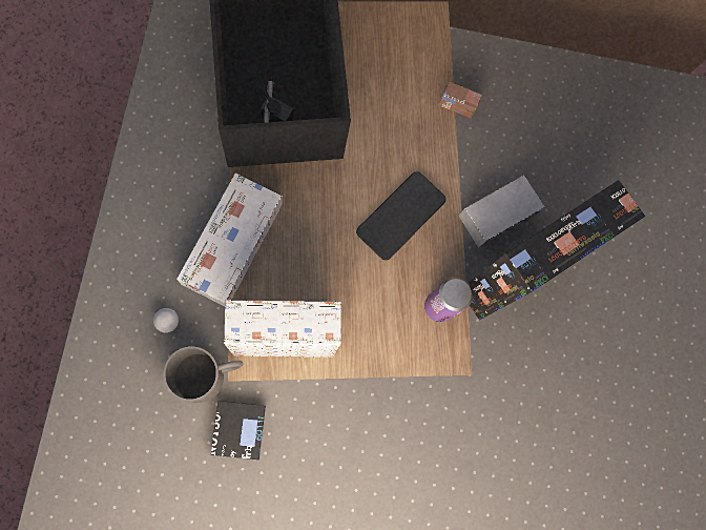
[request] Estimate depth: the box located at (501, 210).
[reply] roughly 4.2 ft
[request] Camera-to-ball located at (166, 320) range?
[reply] roughly 4.0 ft
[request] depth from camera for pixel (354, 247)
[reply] roughly 4.3 ft
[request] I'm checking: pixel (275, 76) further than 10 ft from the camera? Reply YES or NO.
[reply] NO
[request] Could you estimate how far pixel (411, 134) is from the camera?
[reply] roughly 4.4 ft
